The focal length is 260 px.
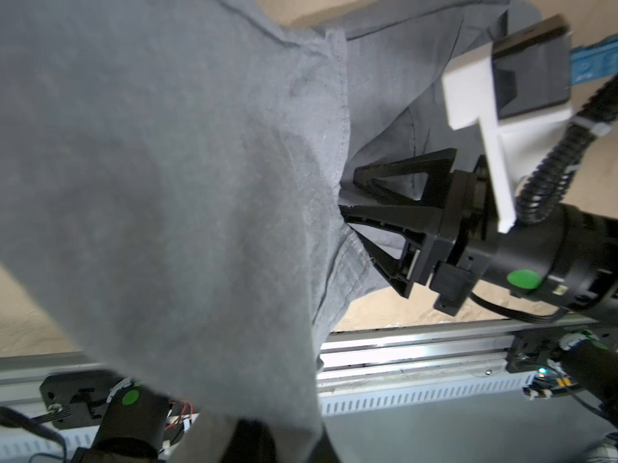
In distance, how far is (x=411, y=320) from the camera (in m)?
0.35

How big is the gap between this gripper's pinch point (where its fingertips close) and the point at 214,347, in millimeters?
27

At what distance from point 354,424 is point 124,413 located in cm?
31.3

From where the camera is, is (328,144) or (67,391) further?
(67,391)

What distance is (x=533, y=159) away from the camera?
14.4 centimetres

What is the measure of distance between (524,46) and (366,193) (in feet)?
0.49

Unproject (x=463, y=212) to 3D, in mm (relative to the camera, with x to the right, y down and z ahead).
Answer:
(92, -11, 170)

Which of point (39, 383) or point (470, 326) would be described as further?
point (470, 326)

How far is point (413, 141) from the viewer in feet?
0.84

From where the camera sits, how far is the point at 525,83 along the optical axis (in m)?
0.13

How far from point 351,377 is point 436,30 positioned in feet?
1.23

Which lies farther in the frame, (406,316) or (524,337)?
(524,337)

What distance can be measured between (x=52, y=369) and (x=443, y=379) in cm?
50.2

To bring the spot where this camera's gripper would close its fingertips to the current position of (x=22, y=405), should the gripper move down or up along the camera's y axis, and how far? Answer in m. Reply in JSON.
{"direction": "down", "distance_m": 0.133}

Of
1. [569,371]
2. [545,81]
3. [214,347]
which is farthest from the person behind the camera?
[569,371]

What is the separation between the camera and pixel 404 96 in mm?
235

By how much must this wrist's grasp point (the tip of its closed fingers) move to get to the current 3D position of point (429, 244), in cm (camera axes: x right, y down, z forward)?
(8.2, -4.1, 6.8)

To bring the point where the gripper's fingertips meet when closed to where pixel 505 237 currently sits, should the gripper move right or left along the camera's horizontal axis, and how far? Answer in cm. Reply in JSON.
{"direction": "right", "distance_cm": 12.8}

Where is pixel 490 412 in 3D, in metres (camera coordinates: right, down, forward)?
(0.297, 0.282, 0.480)

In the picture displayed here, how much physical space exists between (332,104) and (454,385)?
1.411 ft

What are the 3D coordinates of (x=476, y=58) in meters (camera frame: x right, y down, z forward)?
(0.078, -0.077, 0.131)

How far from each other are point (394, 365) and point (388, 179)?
25.9 cm

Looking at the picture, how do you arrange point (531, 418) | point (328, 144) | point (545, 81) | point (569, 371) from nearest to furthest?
point (545, 81)
point (328, 144)
point (569, 371)
point (531, 418)

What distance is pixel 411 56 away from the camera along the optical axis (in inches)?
8.80

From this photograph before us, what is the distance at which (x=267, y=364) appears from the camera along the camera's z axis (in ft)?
0.28

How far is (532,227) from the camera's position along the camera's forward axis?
0.17 metres

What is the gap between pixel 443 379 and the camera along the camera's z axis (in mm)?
415
